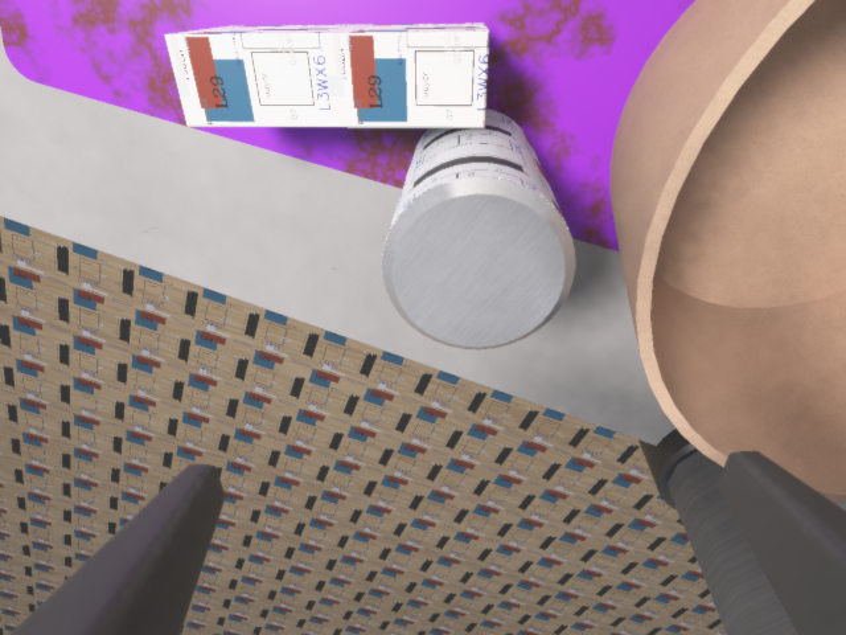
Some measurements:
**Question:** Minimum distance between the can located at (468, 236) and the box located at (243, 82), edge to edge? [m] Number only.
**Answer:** 0.003

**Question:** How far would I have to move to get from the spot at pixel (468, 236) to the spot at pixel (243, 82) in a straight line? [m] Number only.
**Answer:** 0.111

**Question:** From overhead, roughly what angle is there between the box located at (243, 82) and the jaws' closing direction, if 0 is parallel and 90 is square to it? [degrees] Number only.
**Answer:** 0

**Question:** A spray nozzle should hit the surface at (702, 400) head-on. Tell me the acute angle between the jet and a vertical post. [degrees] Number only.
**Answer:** 81

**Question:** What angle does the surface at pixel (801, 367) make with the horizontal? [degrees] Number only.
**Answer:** 80

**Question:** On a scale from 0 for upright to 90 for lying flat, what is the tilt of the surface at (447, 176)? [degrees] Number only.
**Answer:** 1

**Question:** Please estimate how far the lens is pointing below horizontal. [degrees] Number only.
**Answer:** 57

